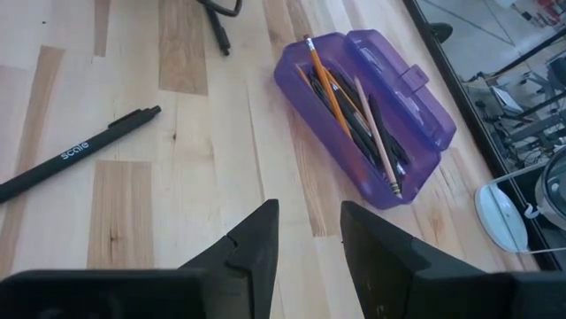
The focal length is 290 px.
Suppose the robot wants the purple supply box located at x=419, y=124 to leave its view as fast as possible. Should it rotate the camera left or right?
left
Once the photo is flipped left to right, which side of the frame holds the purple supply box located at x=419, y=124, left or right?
left
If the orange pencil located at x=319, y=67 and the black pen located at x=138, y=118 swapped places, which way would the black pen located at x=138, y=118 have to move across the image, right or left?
right
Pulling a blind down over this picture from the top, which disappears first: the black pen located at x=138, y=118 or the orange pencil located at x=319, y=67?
the orange pencil
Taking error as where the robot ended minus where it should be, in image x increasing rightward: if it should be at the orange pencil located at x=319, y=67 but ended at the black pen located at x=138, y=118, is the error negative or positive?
negative
